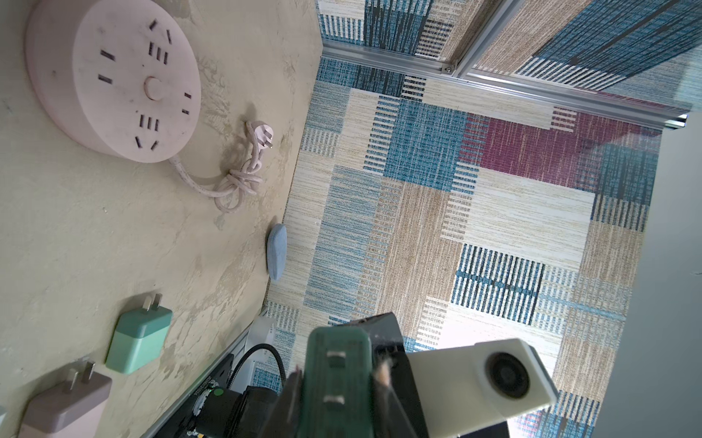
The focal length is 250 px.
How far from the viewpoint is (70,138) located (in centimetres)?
15.5

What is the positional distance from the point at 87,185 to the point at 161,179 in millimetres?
67

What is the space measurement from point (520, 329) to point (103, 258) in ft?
2.825

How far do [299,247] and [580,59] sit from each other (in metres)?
0.792

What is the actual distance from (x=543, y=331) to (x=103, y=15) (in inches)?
37.14

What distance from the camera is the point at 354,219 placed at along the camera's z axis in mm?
698

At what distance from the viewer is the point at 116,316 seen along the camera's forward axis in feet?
0.734

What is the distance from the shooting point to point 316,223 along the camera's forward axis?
706mm

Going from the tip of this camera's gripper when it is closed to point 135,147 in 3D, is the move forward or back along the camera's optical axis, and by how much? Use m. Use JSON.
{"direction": "forward", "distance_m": 0.075}

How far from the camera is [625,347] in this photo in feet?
2.128

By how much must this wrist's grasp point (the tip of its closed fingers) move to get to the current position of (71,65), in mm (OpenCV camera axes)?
(-139, -122, 32)

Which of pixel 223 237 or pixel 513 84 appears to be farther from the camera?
pixel 513 84

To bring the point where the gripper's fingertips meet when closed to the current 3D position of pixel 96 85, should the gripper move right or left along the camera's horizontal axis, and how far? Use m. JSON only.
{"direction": "left", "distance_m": 0.138}

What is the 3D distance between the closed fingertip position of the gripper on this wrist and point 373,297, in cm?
62.8

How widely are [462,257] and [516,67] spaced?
47.4cm

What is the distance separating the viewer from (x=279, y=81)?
467 mm

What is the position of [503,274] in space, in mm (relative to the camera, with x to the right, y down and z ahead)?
(448, 156, 665)

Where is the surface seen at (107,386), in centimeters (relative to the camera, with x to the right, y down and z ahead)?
(-19.6, 13.8, 20.7)

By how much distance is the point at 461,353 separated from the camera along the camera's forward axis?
0.508ft

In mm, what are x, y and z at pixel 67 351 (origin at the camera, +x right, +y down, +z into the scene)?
(-207, 100, 187)

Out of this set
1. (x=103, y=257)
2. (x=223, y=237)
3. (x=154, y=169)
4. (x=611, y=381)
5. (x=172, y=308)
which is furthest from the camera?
(x=611, y=381)

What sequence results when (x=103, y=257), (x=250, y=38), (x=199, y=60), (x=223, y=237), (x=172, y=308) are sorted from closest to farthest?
(x=103, y=257), (x=199, y=60), (x=172, y=308), (x=250, y=38), (x=223, y=237)

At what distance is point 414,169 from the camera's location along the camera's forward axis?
27.01 inches

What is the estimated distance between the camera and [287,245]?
28.00 inches

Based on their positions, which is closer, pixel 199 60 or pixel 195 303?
pixel 199 60

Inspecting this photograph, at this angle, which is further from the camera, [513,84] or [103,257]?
[513,84]

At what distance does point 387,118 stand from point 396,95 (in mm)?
65
